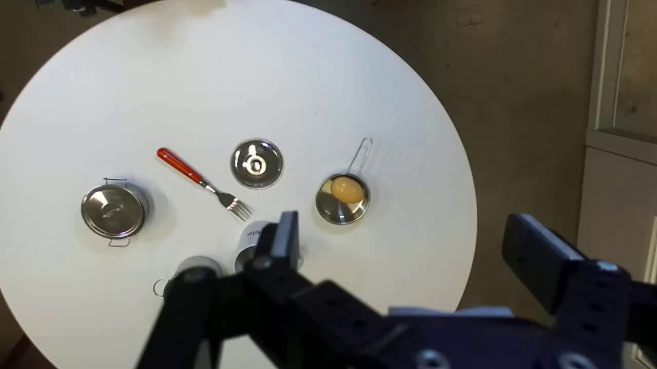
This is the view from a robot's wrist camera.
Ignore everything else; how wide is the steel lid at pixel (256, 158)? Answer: approx. 9.2 centimetres
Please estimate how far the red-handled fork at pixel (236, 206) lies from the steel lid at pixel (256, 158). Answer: approx. 9.9 centimetres
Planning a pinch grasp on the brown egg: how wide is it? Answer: approx. 5.6 centimetres
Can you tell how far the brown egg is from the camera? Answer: approx. 65.6 centimetres
